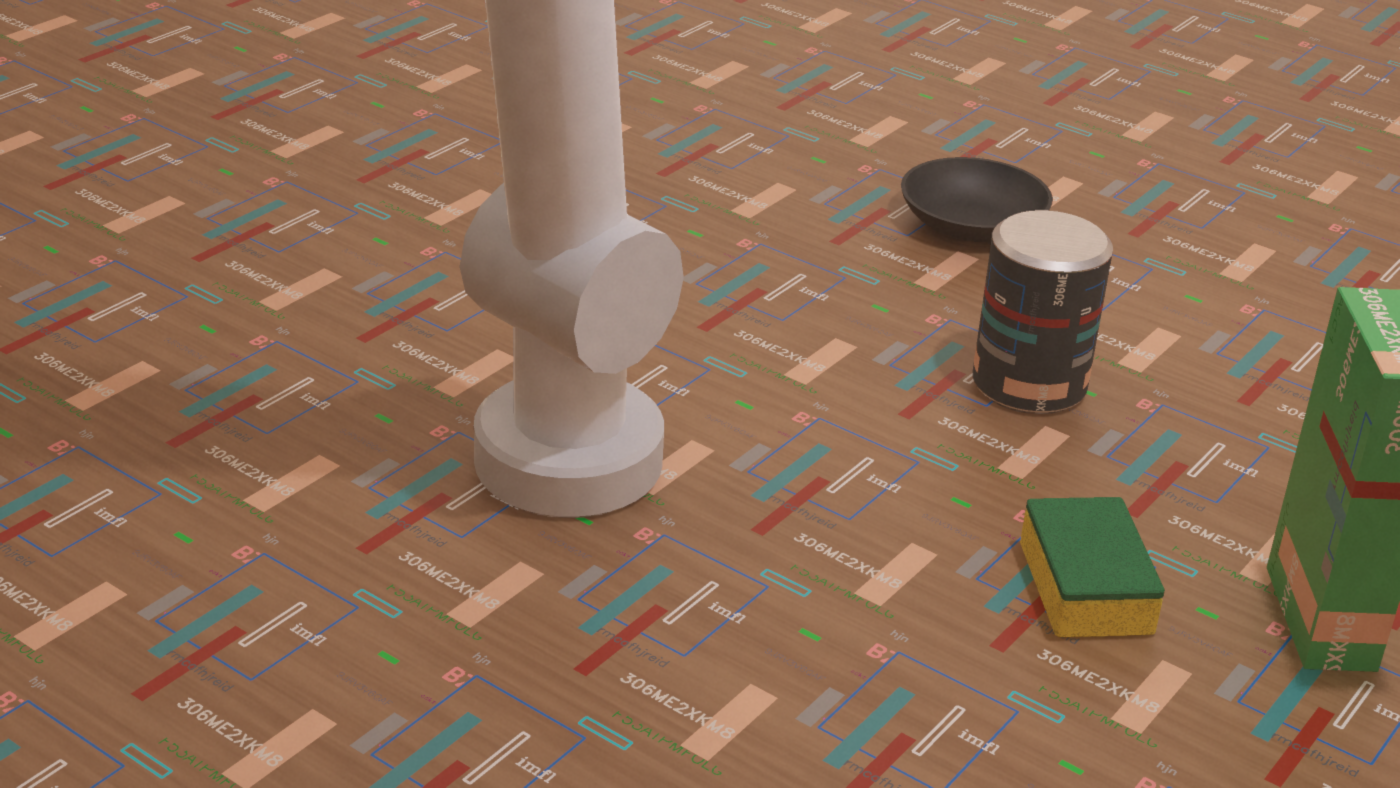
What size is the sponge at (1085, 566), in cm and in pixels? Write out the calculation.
Physical size ≈ 6.7 cm
Endpoints: (1030, 568), (1153, 565)
Apparent size = √((1153 − 1030)² + (568 − 565)²) = 123 px
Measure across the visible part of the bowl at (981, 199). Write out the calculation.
Physical size ≈ 10.7 cm
Endpoints: (905, 199), (1052, 199)
Apparent size = 1052 − 905 = 147 px
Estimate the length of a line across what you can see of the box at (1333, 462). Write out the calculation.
Physical size ≈ 19.3 cm
Endpoints: (1333, 307), (1333, 669)
Apparent size = 669 − 307 = 362 px
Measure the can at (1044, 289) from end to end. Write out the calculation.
Physical size ≈ 12.7 cm
Endpoints: (1024, 412), (1057, 212)
Apparent size = √((1057 − 1024)² + (412 − 212)²) = 203 px
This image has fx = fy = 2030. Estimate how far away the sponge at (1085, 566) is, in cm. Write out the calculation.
Depth = focal length × physical size ÷ apparent size = 2030 × 6.7 ÷ 123 = 110.6 cm
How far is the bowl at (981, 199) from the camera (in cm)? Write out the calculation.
Depth = focal length × physical size ÷ apparent size = 2030 × 10.7 ÷ 147 = 147.8 cm
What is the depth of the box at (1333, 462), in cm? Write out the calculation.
Depth = focal length × physical size ÷ apparent size = 2030 × 19.3 ÷ 362 = 108.2 cm
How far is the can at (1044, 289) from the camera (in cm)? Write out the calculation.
Depth = focal length × physical size ÷ apparent size = 2030 × 12.7 ÷ 203 = 127.0 cm
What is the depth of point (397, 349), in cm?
130.7
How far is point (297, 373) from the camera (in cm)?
127.8
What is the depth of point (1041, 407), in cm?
127.2
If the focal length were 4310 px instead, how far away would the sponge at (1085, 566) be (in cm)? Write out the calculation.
Depth = focal length × physical size ÷ apparent size = 4310 × 6.7 ÷ 123 = 234.8 cm
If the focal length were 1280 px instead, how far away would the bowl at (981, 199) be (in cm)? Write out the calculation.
Depth = focal length × physical size ÷ apparent size = 1280 × 10.7 ÷ 147 = 93.2 cm
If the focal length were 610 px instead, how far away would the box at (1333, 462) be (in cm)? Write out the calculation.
Depth = focal length × physical size ÷ apparent size = 610 × 19.3 ÷ 362 = 32.5 cm
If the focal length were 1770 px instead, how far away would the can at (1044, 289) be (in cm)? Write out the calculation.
Depth = focal length × physical size ÷ apparent size = 1770 × 12.7 ÷ 203 = 110.7 cm
